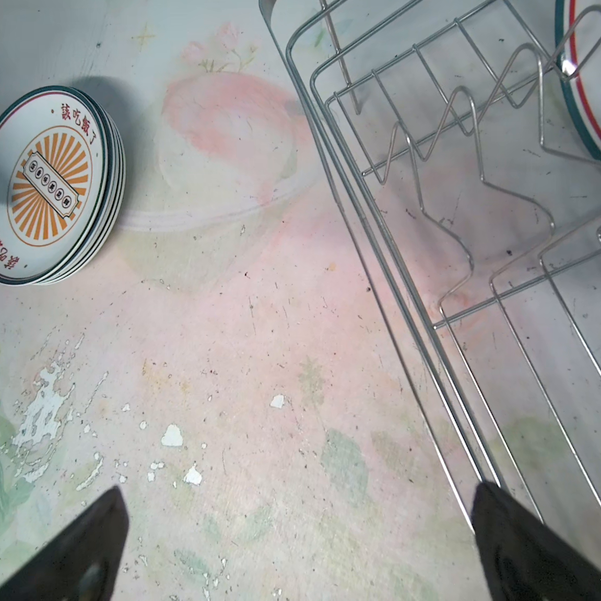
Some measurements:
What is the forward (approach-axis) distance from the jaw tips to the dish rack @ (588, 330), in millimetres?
125 mm.

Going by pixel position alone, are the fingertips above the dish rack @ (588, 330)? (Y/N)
N.

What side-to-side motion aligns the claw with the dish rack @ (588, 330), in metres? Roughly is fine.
0.18 m right.

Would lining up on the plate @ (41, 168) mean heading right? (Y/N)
N.

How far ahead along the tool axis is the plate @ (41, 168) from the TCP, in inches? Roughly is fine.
12 in.

